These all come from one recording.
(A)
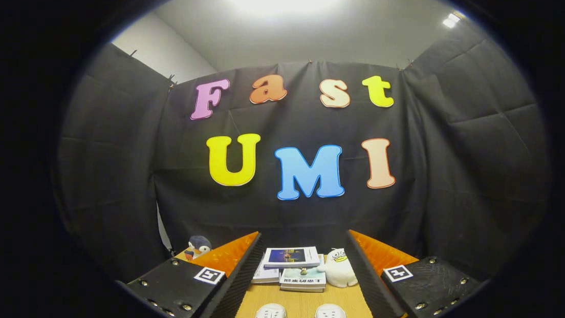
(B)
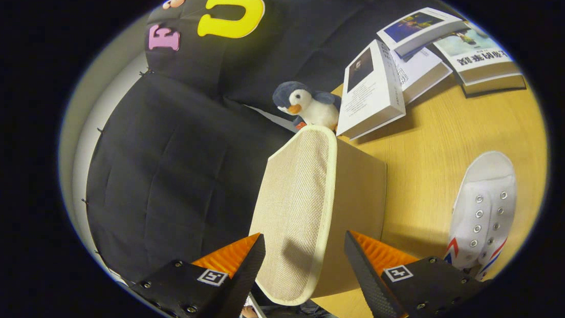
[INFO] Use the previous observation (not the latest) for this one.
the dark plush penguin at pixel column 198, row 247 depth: 56.0 cm.
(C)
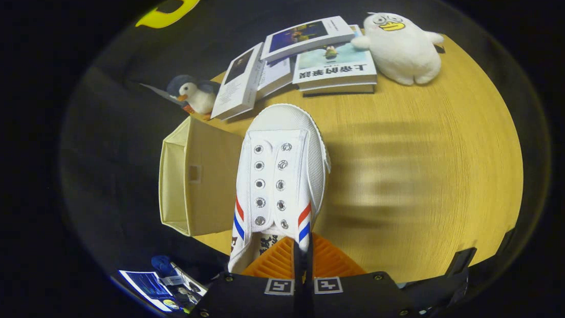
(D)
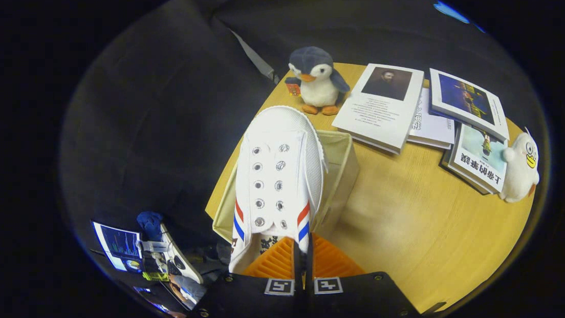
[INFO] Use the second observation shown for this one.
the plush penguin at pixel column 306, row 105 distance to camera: 41.9 cm.
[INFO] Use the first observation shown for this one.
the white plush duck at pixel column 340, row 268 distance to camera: 44.9 cm.
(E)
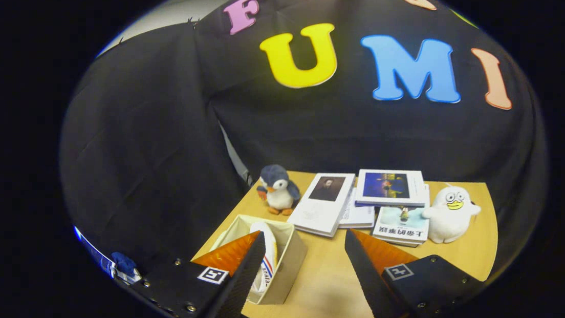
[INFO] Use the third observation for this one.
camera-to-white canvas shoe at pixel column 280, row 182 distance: 13.2 cm.
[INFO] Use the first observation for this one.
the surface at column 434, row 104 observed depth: 68.0 cm.
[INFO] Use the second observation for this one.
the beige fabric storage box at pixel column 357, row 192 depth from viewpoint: 20.9 cm.
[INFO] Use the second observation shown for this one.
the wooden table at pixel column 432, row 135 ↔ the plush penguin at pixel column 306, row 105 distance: 31.2 cm.
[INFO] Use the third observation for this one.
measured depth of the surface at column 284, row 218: 12.4 cm.
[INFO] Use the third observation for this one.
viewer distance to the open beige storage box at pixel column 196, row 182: 30.7 cm.
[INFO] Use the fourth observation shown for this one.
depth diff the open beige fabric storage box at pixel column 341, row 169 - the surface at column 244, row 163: 7.3 cm.
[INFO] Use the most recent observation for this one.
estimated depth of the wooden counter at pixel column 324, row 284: 34.2 cm.
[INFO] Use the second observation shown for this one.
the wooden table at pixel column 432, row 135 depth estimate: 18.9 cm.
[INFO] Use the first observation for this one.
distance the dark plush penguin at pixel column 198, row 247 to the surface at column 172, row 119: 114.3 cm.
